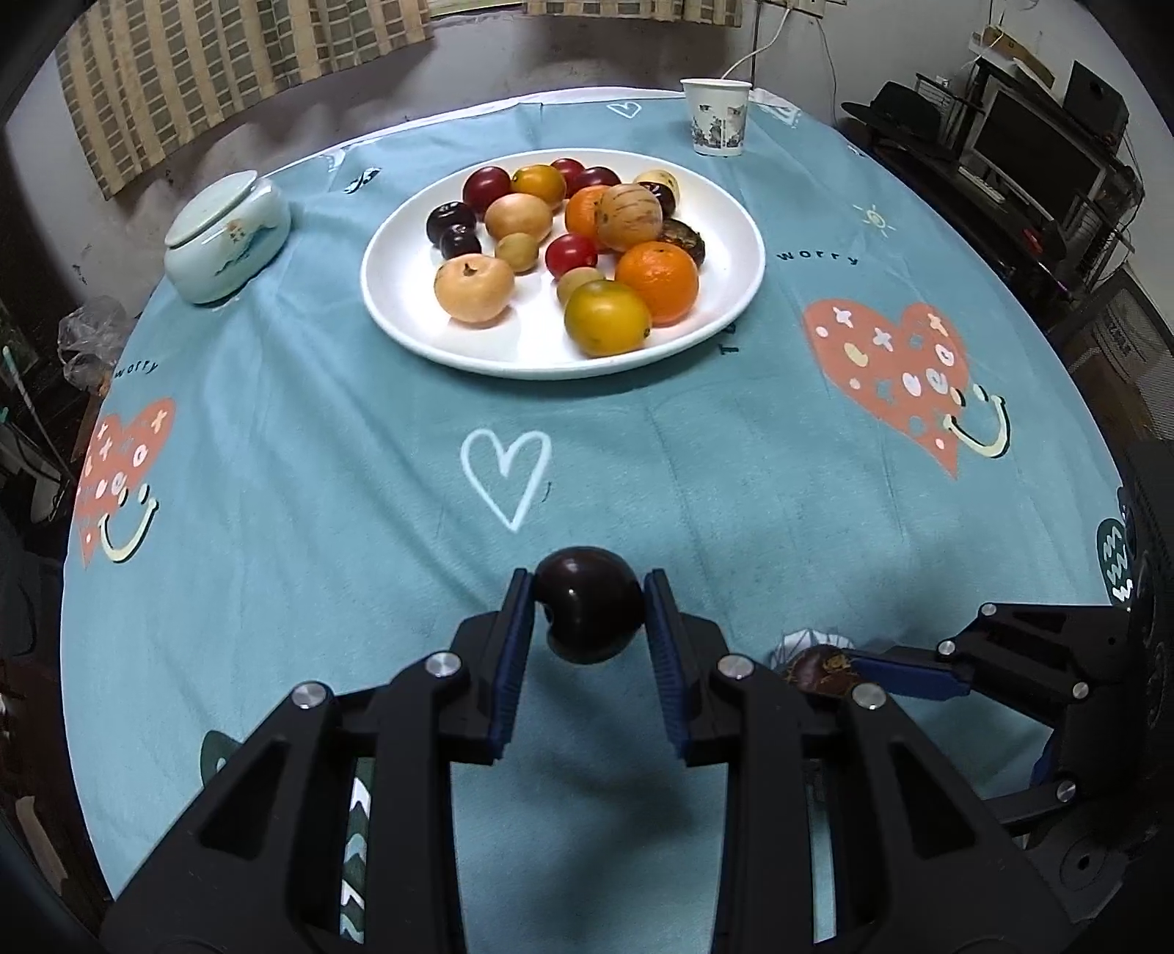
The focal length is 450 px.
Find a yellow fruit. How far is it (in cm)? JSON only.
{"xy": [605, 319], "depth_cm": 20.1}
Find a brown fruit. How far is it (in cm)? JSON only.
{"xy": [629, 216], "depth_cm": 21.6}
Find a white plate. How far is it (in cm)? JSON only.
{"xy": [527, 343], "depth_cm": 23.5}
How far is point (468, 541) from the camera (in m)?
0.19
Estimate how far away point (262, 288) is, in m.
0.28
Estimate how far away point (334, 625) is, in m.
0.17
